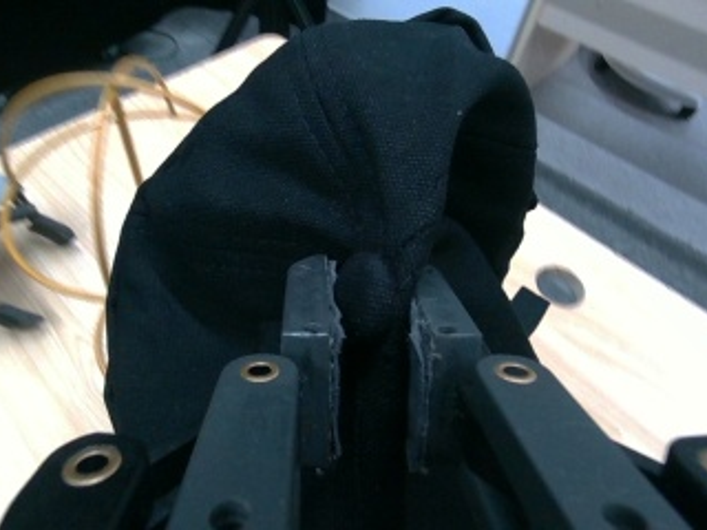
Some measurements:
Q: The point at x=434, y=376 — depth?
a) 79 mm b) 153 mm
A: a
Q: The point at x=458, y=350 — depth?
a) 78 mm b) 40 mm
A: a
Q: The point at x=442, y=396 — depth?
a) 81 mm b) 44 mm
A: a
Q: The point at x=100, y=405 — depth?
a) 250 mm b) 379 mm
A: b
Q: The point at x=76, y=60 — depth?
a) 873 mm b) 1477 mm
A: b
